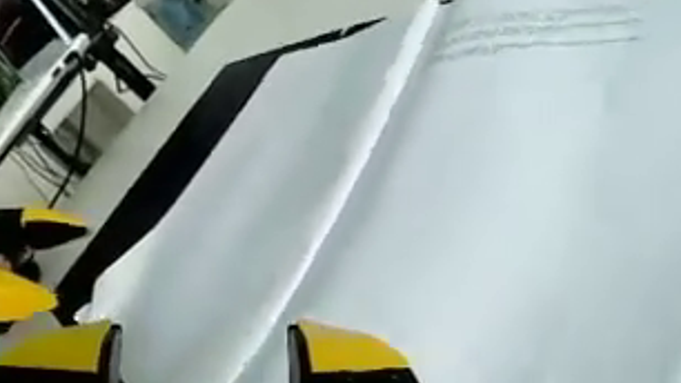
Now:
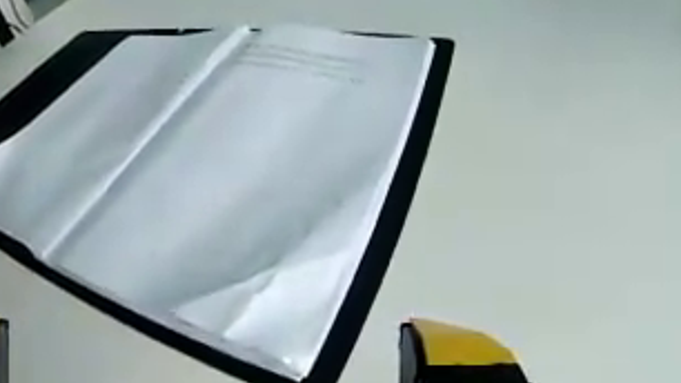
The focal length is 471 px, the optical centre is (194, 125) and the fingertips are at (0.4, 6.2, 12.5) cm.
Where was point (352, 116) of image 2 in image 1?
[654, 86]
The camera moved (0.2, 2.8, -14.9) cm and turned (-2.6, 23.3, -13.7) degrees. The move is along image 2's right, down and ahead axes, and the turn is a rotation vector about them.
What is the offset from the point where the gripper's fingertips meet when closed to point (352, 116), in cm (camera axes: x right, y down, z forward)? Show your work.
In image 1: (654, 86)
Lens distortion: too large to triangulate
Depth by eye ≈ 31.8 cm
Right of the camera ≈ 11.1 cm
Down from the camera ≈ -0.6 cm
Offset = (right, down, depth) - fingertips = (11.1, -0.6, 31.8) - (0.4, 6.2, 12.5) = (10.7, -6.8, 19.3) cm
Is that point where the fingertips would close? no
